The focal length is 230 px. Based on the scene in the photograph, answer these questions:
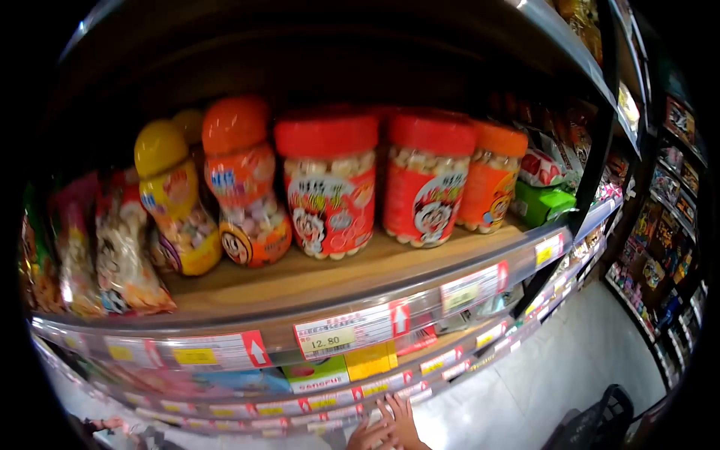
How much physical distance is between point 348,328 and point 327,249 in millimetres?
70

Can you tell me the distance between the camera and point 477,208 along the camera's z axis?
23.2 centimetres

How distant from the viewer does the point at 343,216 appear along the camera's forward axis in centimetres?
18.0

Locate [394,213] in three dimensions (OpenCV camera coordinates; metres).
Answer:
(0.029, -0.014, 0.220)

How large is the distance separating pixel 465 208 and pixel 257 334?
239mm

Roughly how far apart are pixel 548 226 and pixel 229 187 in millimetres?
375

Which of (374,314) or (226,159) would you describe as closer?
(226,159)

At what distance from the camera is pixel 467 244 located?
0.234 m

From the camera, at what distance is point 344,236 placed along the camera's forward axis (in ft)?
0.634

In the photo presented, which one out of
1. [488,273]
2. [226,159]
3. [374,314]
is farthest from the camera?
[488,273]

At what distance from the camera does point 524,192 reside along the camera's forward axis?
0.260m

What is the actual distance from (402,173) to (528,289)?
427 millimetres

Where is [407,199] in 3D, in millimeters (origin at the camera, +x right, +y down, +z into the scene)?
(39, -25, 201)

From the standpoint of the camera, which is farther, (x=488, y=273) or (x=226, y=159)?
(x=488, y=273)

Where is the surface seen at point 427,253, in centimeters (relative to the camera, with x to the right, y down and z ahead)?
(6.3, 2.5, 22.1)

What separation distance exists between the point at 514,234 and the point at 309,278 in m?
0.250

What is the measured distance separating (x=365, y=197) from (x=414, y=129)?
2.82 inches

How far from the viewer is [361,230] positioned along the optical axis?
0.659 ft

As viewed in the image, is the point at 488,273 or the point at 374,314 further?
the point at 488,273

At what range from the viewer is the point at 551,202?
0.736ft

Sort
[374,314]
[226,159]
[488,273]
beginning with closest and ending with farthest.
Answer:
[226,159] → [374,314] → [488,273]

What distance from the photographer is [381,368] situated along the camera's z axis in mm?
322

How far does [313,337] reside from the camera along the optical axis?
162mm
